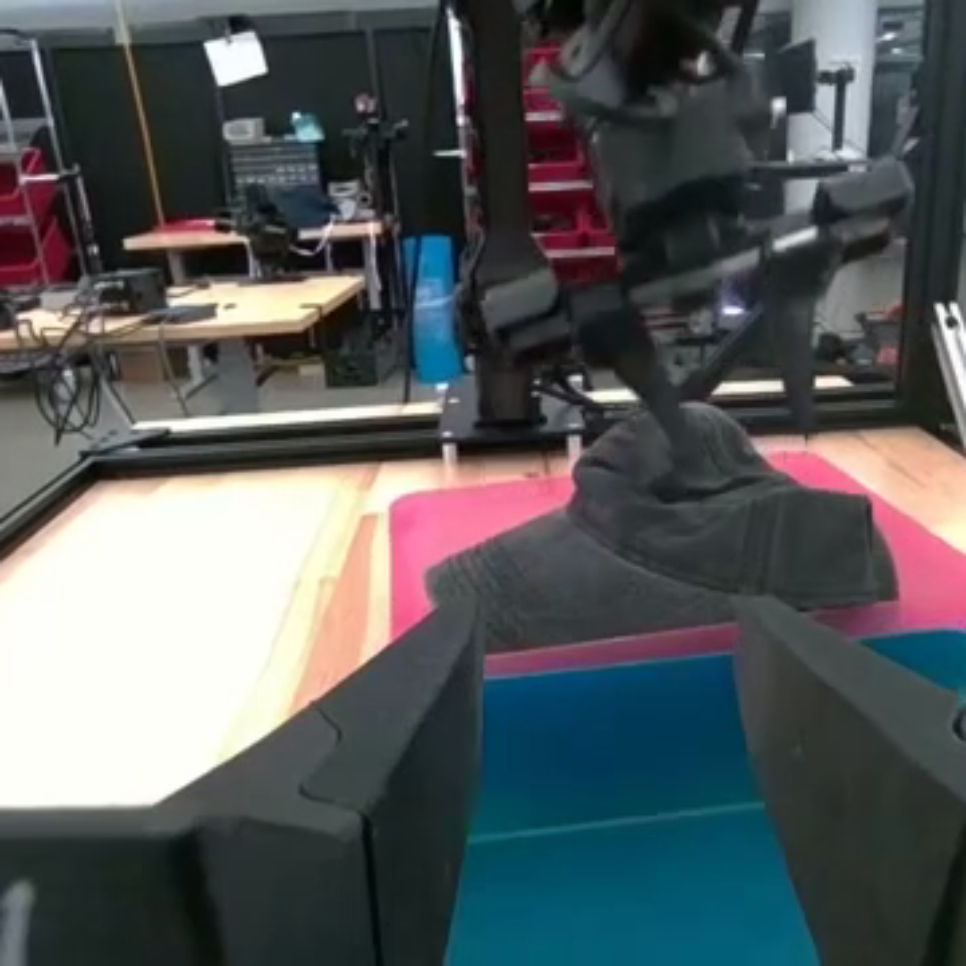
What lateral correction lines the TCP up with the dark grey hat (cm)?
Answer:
6 cm right
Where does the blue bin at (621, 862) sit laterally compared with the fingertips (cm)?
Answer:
2 cm right
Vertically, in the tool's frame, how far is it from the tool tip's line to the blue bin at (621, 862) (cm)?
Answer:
18 cm down
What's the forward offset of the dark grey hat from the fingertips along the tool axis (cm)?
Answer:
about 25 cm
